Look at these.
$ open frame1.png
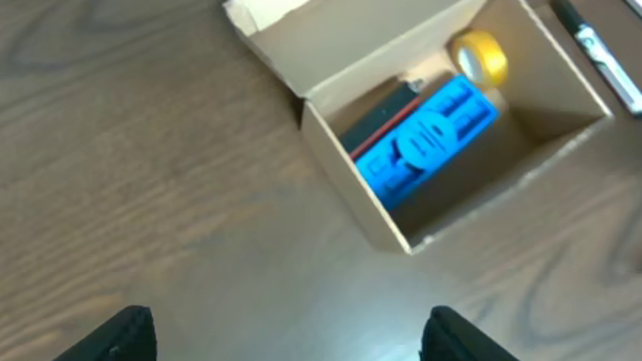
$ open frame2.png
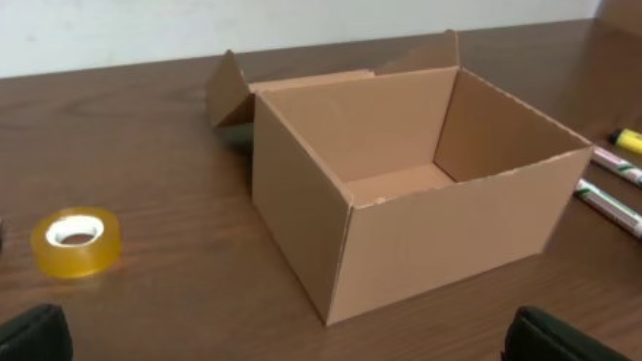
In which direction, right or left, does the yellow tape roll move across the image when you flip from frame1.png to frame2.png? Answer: left
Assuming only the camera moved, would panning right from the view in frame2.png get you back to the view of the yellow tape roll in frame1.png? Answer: no
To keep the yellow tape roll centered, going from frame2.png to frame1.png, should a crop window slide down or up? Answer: up
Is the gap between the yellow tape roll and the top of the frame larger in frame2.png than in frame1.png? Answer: yes
